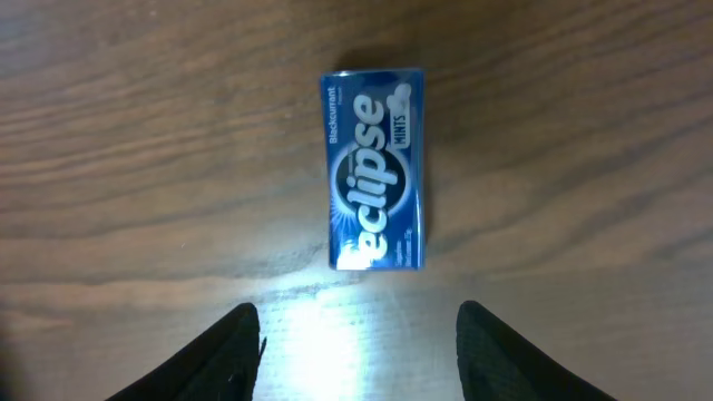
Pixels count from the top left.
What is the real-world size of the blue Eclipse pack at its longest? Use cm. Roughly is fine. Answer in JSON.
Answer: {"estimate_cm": 8}
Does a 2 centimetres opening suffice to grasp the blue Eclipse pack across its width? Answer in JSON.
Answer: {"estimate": false}
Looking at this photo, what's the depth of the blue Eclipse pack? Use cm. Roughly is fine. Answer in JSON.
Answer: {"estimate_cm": 13}
